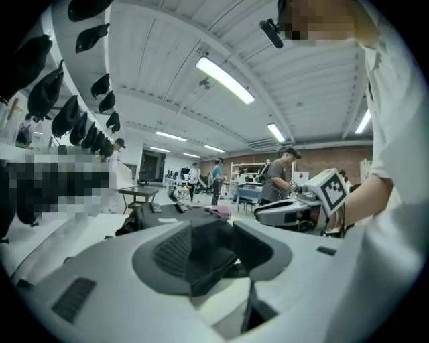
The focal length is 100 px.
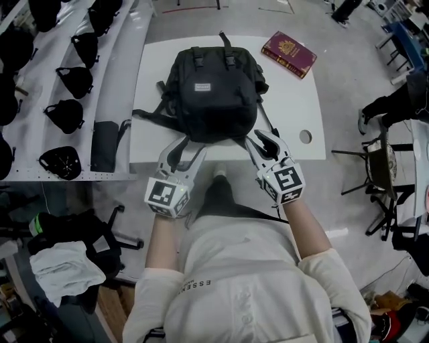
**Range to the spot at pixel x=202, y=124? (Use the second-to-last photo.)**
3.37 meters.

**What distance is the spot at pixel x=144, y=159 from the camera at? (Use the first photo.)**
4.51 meters.

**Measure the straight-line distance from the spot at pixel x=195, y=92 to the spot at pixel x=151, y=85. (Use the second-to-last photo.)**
1.14 meters.

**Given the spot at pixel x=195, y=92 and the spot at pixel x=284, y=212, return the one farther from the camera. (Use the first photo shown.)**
The spot at pixel x=195, y=92.

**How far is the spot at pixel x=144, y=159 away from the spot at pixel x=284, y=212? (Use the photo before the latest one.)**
5.71 meters.

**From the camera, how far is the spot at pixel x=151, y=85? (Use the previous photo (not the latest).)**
1.63 meters.

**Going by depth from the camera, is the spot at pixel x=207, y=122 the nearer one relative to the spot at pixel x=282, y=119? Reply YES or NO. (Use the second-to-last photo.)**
NO.

